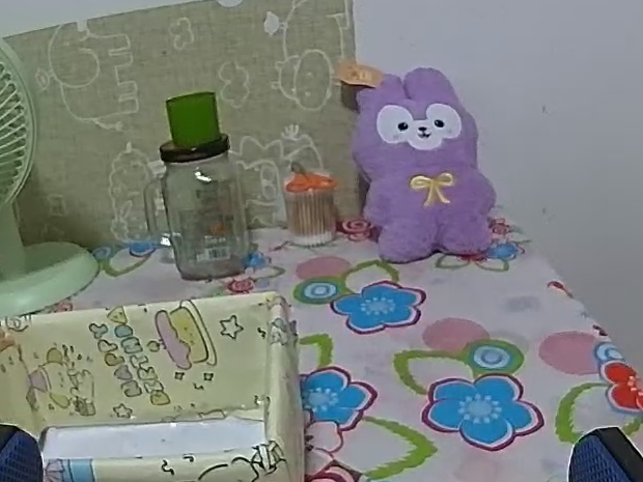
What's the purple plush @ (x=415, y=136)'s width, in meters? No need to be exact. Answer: around 0.12 m
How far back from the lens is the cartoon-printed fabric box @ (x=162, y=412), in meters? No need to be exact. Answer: around 0.41 m
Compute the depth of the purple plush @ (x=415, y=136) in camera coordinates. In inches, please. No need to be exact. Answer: around 26 in
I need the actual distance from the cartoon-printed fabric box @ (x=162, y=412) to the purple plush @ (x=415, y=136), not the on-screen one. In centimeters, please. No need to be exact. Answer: around 39 cm
